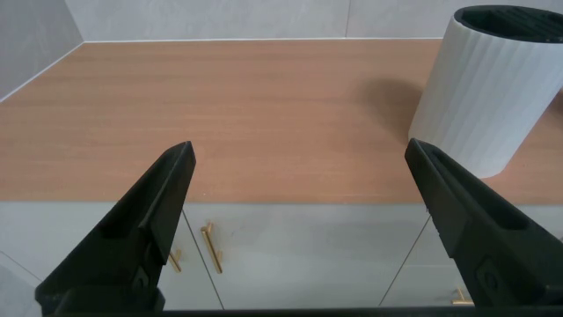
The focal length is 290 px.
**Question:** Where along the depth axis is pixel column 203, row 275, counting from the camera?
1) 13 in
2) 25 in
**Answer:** 2

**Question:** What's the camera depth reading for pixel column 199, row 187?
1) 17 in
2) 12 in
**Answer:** 1

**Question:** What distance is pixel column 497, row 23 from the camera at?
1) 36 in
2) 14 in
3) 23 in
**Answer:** 2

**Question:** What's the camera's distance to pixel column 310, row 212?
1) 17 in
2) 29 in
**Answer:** 1

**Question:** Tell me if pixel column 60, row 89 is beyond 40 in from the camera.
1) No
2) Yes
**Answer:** 1

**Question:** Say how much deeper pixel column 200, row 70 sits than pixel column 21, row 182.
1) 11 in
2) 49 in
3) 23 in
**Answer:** 1

